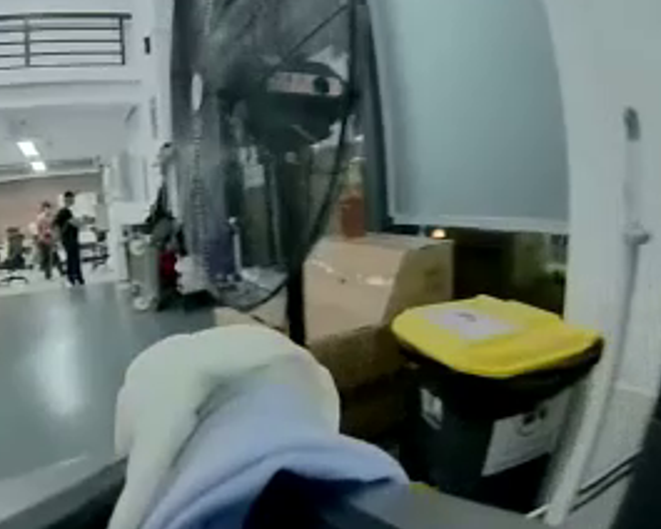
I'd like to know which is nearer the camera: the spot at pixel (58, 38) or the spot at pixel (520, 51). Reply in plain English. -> Depth-wise, of the spot at pixel (58, 38) and the spot at pixel (520, 51), the nearer is the spot at pixel (520, 51).
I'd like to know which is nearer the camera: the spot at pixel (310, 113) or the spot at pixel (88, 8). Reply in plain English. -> Depth-wise, of the spot at pixel (310, 113) and the spot at pixel (88, 8), the nearer is the spot at pixel (310, 113).
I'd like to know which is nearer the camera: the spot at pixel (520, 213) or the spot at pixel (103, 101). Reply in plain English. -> Depth-wise, of the spot at pixel (520, 213) and the spot at pixel (103, 101), the nearer is the spot at pixel (520, 213).
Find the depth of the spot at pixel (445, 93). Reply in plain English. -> Judging by eye, the spot at pixel (445, 93) is 1.55 m from the camera.
